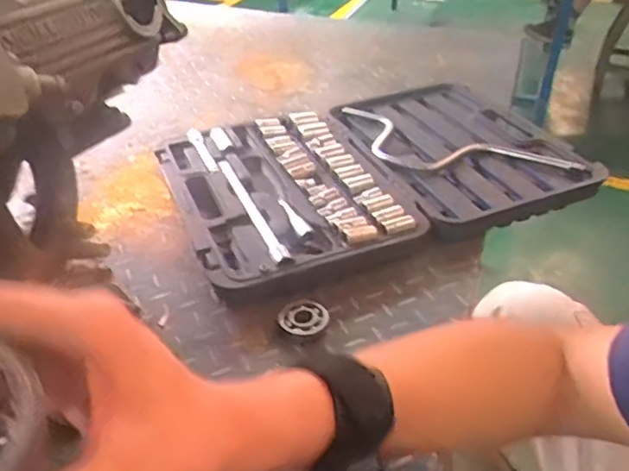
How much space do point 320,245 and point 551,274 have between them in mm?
1416

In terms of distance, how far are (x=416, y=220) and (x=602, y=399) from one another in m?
0.38

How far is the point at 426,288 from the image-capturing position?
665 mm

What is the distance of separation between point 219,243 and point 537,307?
0.36 meters

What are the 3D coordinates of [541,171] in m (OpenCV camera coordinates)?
(0.320, -0.091, 0.800)

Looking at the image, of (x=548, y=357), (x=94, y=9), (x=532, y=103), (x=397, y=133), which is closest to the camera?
(x=548, y=357)

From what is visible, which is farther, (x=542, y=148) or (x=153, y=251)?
(x=542, y=148)

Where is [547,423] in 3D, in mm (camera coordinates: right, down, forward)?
(151, 122, 367)

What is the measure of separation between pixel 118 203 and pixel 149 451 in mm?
678

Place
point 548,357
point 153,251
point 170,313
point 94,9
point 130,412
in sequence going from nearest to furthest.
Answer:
point 130,412 → point 548,357 → point 94,9 → point 170,313 → point 153,251

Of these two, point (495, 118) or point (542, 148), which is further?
point (495, 118)

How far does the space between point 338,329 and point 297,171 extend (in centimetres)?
27.8

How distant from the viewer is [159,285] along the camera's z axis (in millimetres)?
678

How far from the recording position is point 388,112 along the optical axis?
96.1 centimetres

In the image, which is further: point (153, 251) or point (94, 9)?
point (153, 251)

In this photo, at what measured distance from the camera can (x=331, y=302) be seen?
0.65m

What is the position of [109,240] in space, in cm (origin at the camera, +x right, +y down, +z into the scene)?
(-27.1, 0.6, 74.8)

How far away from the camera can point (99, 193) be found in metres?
0.83

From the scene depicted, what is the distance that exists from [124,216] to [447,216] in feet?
1.45

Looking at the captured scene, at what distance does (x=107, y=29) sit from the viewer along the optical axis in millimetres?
457

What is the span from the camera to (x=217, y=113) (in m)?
1.09

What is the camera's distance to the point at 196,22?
4.902 feet

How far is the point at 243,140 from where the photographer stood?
35.26 inches
